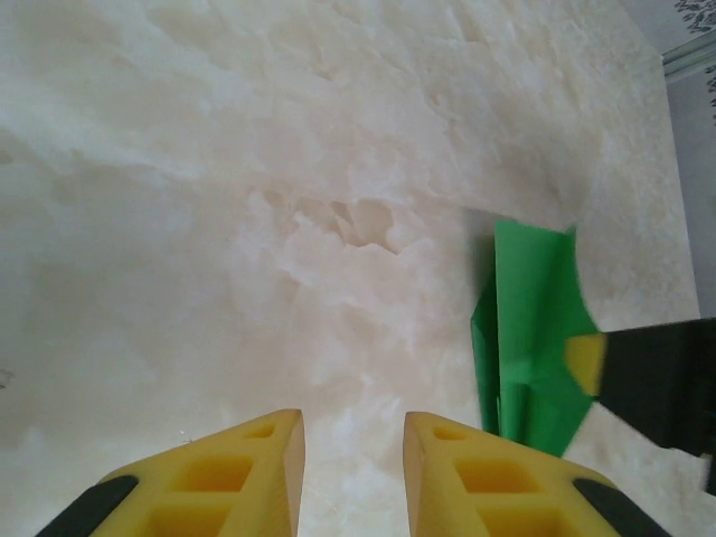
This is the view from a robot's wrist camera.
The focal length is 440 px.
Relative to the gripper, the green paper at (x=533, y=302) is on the right.
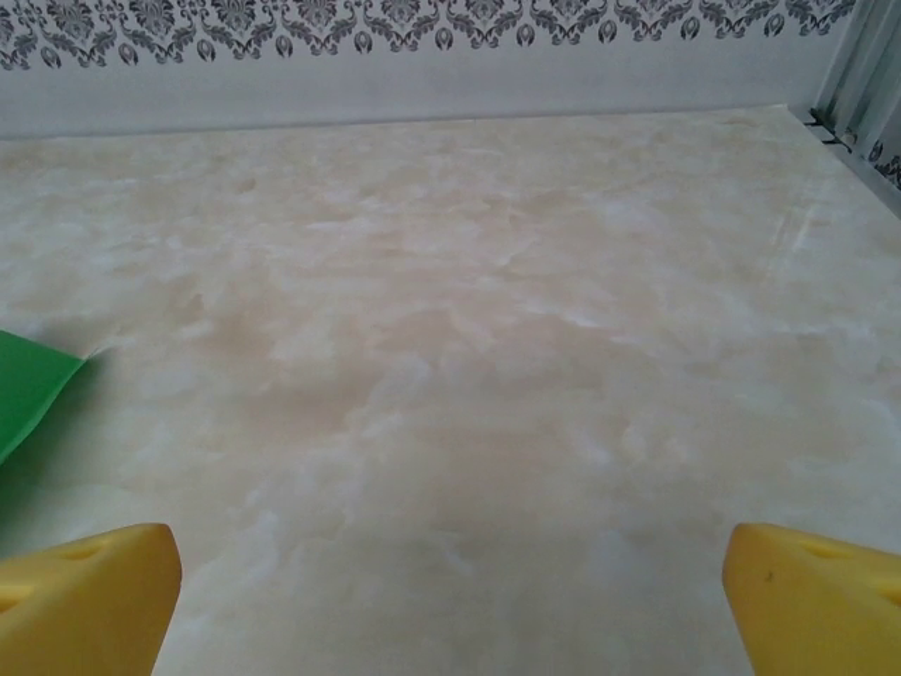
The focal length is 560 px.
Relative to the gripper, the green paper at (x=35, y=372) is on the left.
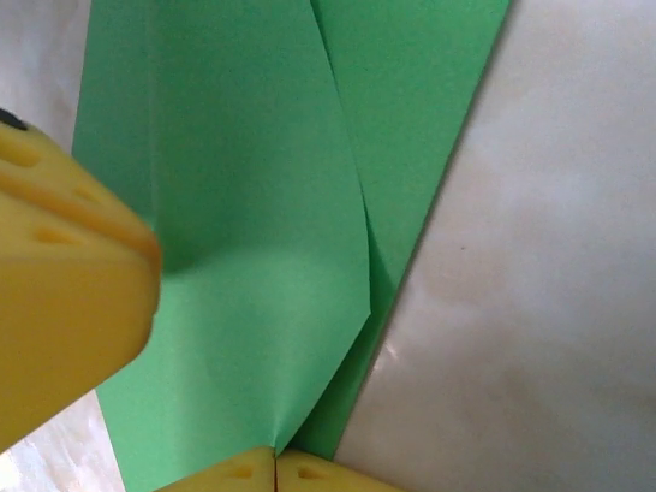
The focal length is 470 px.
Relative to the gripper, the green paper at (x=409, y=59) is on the right.
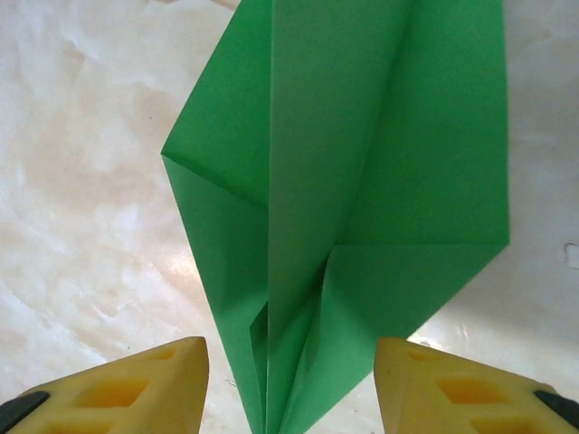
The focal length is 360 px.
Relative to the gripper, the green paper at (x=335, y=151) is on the right.
